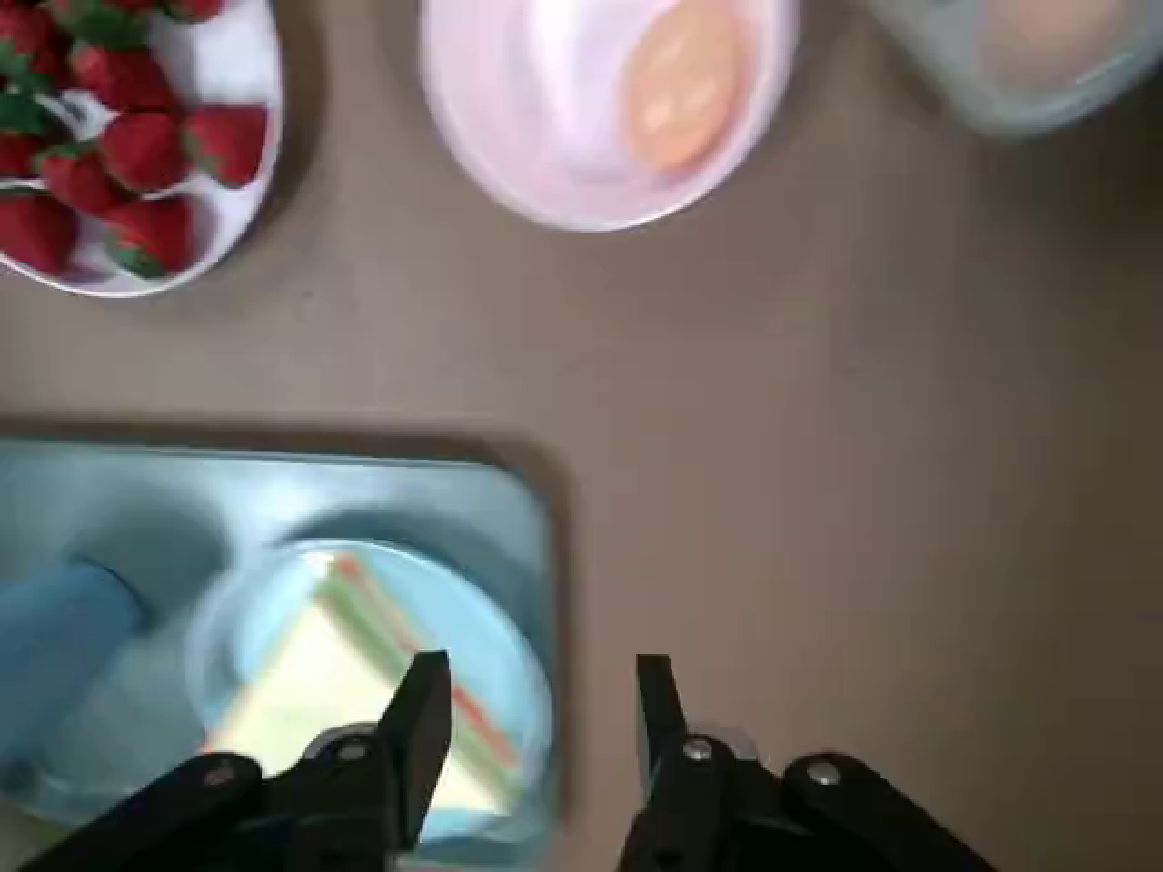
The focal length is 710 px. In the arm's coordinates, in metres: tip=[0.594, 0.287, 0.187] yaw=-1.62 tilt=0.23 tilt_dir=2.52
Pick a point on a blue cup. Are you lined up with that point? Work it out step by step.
Blue cup: pixel (69, 616)
Spot straight below the gripper: (615, 439)
Error right in the picture ≈ -0.266 m
Error up in the picture ≈ -0.087 m
Picture right, in the arm's axes = (cos(yaw), sin(yaw)) = (cos(-1.62), sin(-1.62)) = (-0.049, -0.999)
Picture up, in the arm's axes = (-sin(yaw), cos(yaw)) = (0.999, -0.049)
Move = error right × picture right + error up × picture up = -0.266 × (-0.049, -0.999) + (-0.087) × (0.999, -0.049) = (-0.074, 0.270) m
Goal = tip + move = (0.594, 0.287) + (-0.074, 0.270) = (0.520, 0.557) m
Length of the move = √((-0.074)² + 0.270²) = 0.280 m
Lined up (within 0.02 m)? 0.280 ≥ 0.02, so no
